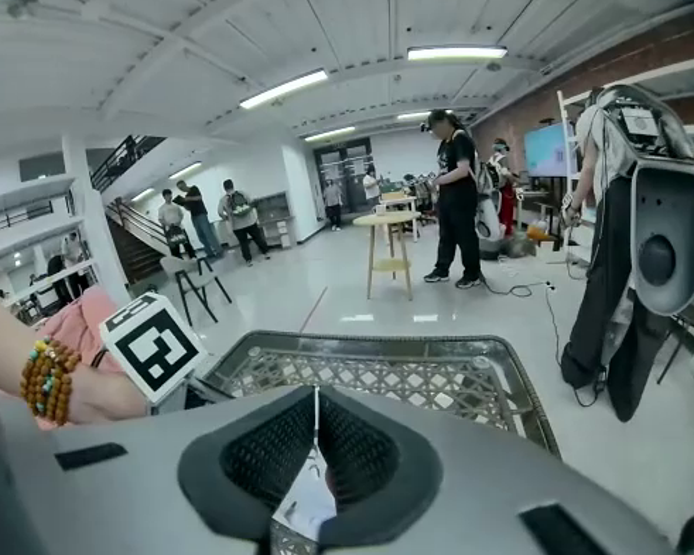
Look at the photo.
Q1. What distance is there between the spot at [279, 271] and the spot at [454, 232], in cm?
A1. 248.9 centimetres

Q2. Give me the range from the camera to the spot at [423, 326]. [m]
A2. 1.559 metres

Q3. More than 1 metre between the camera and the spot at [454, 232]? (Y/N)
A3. Y

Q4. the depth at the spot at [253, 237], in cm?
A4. 405.3 centimetres

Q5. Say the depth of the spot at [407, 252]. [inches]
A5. 126.4 inches

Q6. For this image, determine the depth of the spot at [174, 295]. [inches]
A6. 108.2 inches

